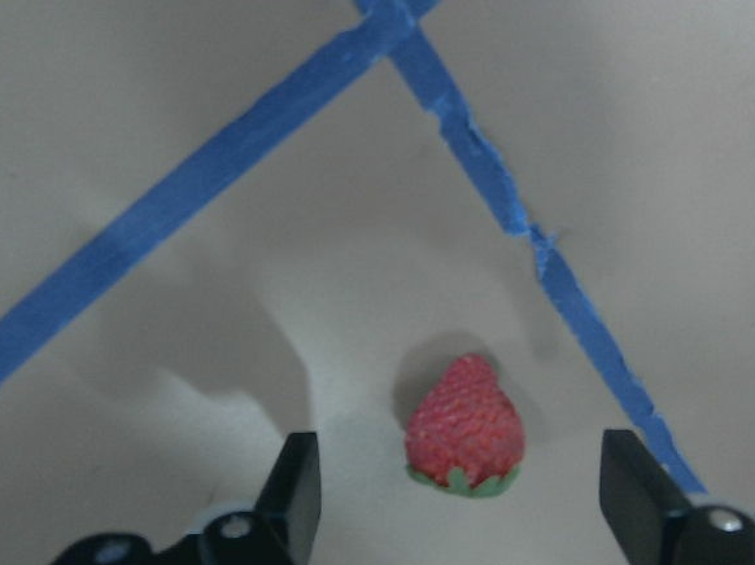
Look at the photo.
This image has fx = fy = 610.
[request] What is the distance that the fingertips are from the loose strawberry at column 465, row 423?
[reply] 15 mm
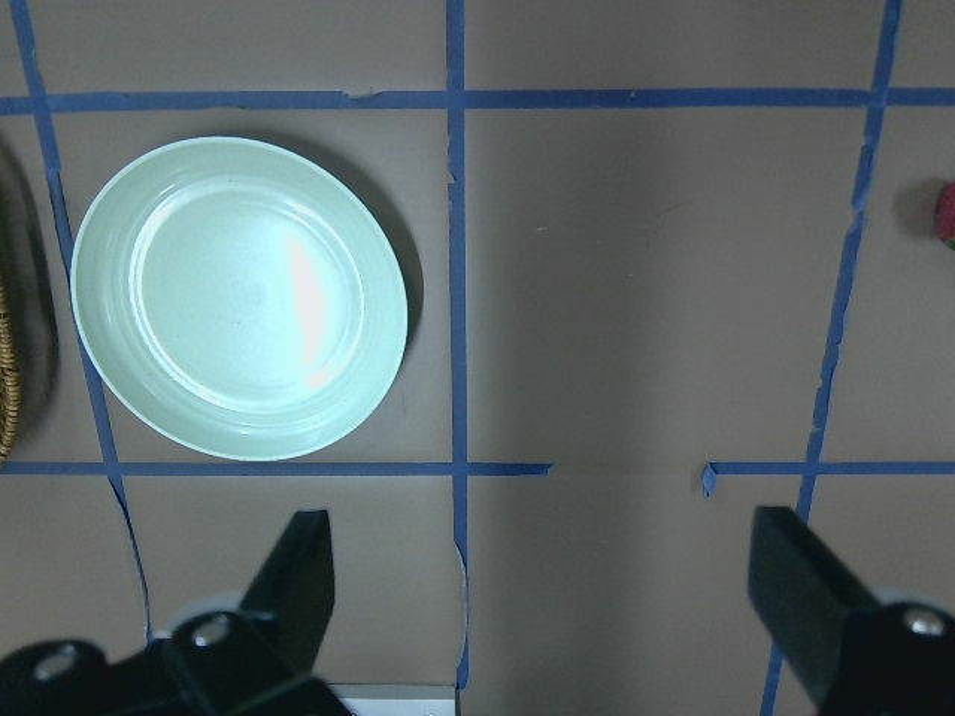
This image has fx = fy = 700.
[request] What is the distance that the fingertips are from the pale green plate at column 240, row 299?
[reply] 323 mm
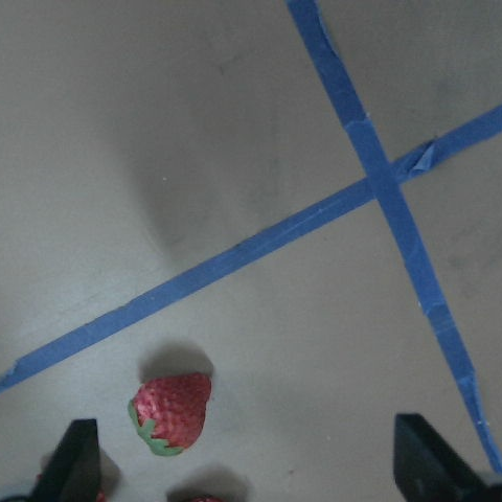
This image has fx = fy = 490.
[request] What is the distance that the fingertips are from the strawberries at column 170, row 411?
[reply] 41 mm
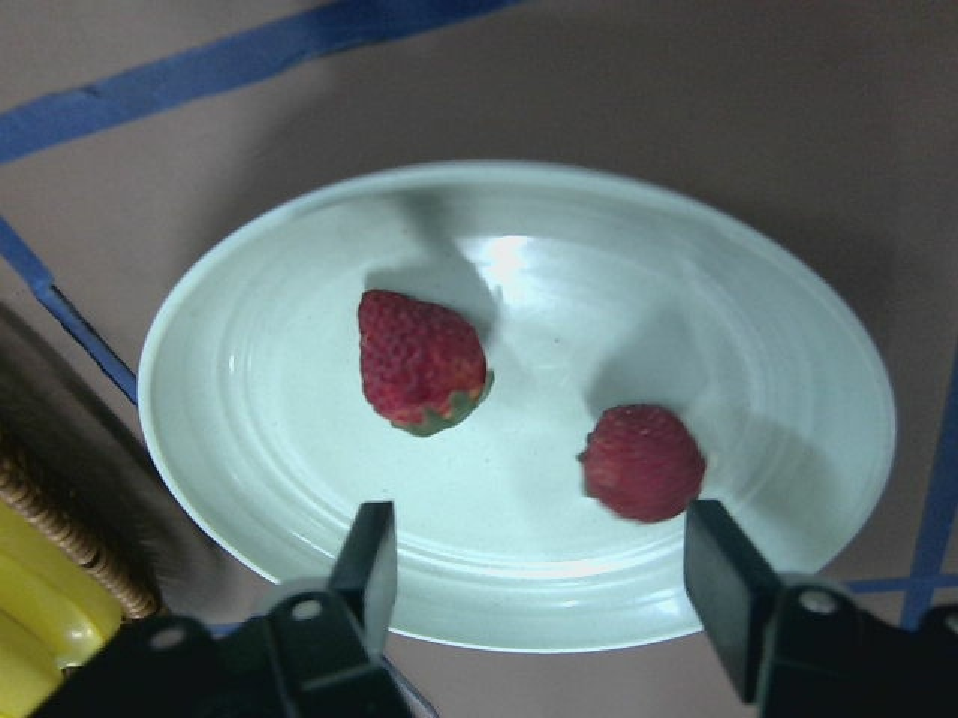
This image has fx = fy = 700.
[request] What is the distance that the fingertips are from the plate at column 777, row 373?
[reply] 70 mm
